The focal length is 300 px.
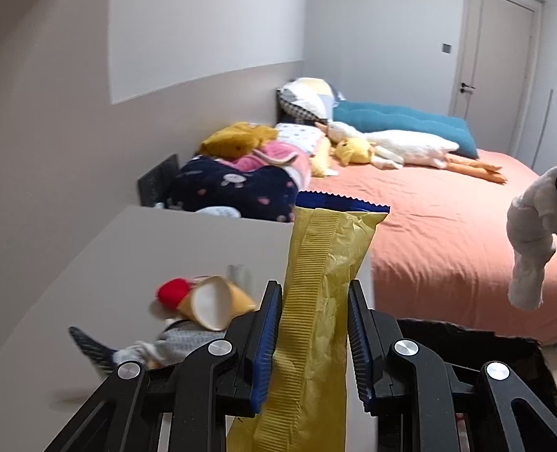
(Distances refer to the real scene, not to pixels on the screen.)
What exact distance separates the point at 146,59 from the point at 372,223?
63.9 cm

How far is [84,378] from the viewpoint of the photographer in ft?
0.857

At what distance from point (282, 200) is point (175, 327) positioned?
0.417m

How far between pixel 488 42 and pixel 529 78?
622mm

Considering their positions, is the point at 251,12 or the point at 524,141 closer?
the point at 251,12

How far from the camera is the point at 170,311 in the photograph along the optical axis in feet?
1.179

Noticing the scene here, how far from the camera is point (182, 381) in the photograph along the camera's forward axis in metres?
0.067

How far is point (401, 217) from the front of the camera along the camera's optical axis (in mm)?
1082

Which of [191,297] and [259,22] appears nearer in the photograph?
[191,297]

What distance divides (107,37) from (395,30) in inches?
109.90

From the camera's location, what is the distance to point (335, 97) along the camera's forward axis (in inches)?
80.43

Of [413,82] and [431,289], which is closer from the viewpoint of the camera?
[431,289]

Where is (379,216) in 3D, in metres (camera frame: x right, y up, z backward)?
(0.045, 0.004, -0.130)

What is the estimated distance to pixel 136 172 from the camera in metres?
0.597

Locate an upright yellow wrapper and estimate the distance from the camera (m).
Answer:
[314, 353], 0.095 m

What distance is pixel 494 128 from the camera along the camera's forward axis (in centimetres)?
250.3

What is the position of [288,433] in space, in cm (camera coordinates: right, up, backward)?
(0.1, -6.7, -8.0)

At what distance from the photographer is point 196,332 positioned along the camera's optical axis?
27.2 centimetres
